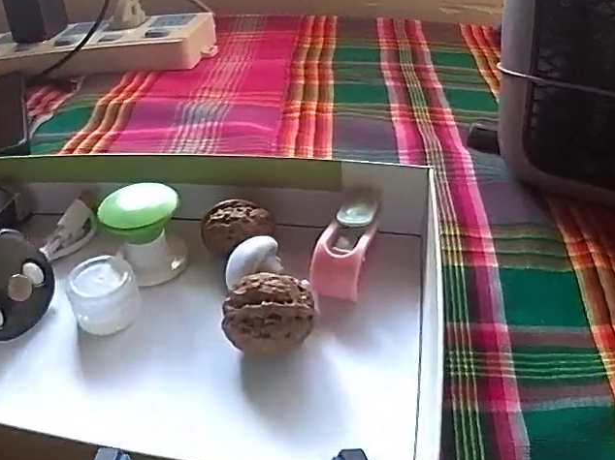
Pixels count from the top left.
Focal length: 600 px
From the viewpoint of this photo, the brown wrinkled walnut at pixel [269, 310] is 193 millimetres away.
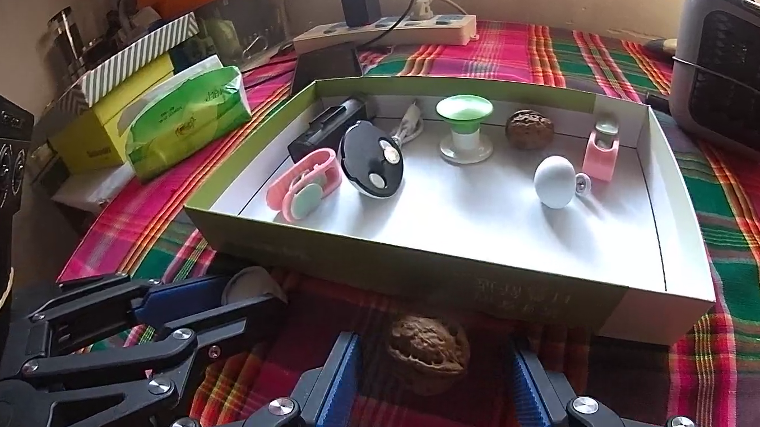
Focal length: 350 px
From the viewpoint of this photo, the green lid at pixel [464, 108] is 184 millimetres away.
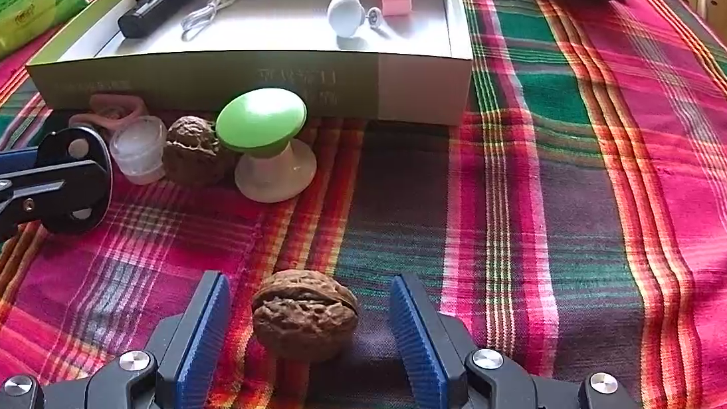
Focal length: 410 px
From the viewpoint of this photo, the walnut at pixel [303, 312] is 104 millimetres away.
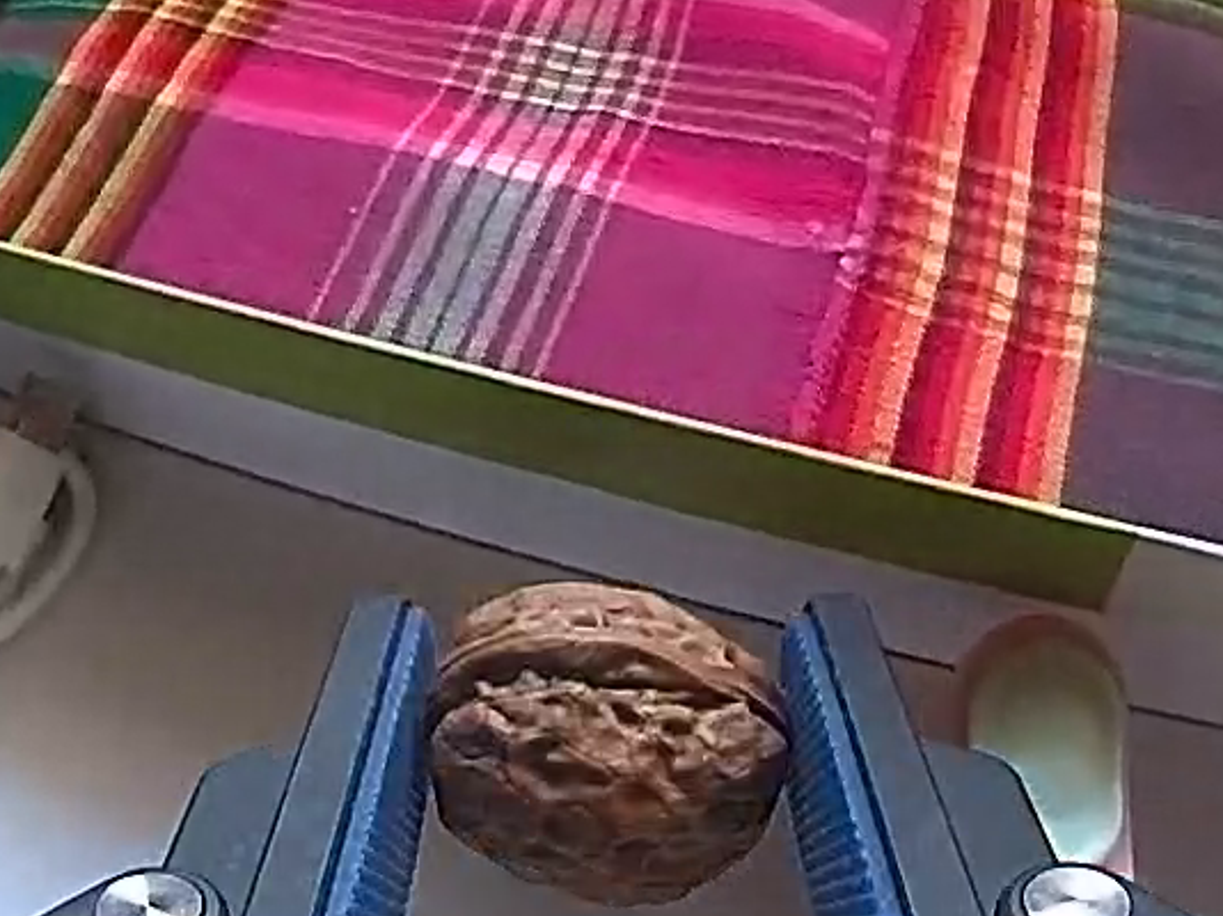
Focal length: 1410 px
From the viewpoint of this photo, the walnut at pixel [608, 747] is 104 millimetres away.
